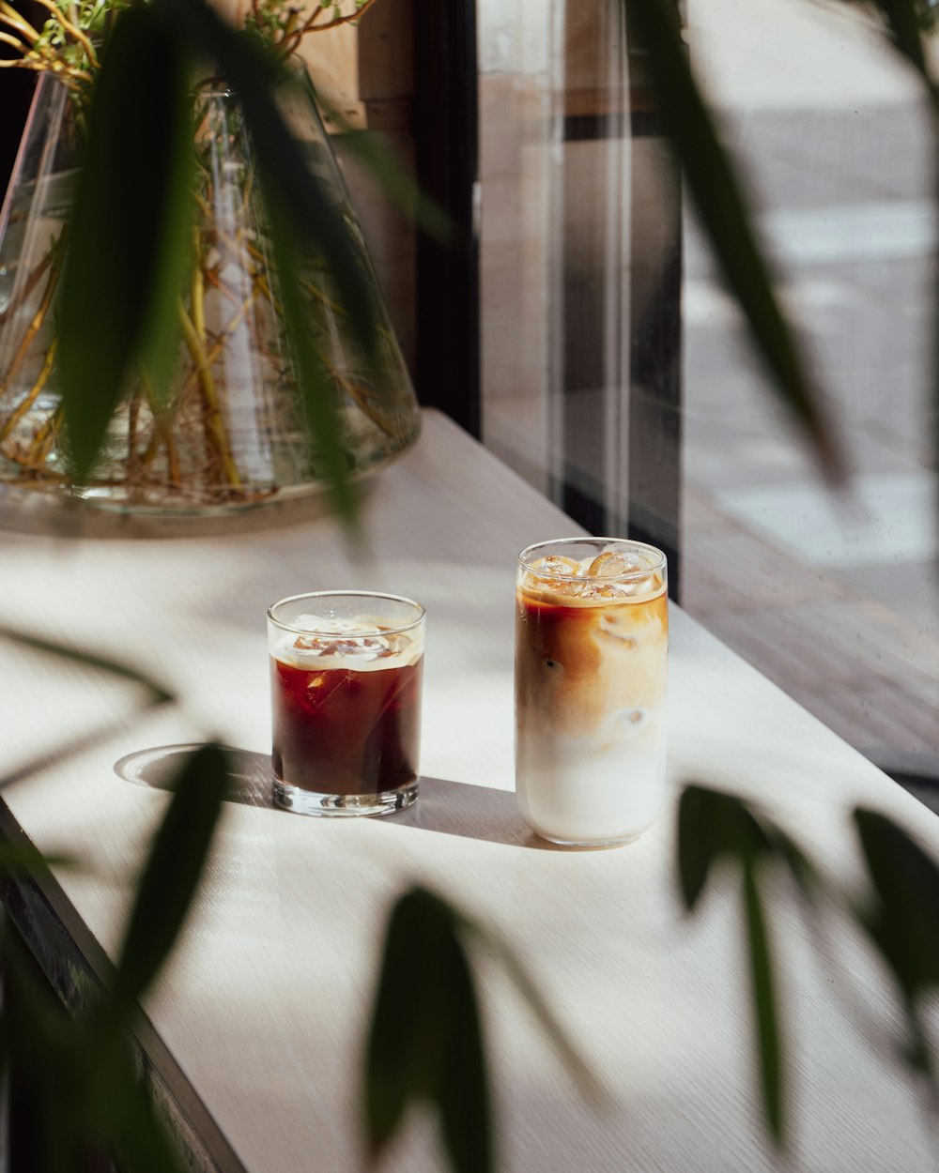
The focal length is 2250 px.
Next: overall length of the glass rim @ <346, 595>. In cm, please.

7.4

Estimate the physical length of the glass base @ <342, 801> from the picture. In cm, please.

6.4

Which of the glass base @ <342, 801> and the blurred foreground leaf @ <170, 874> is at the greater distance from the camera?

glass base

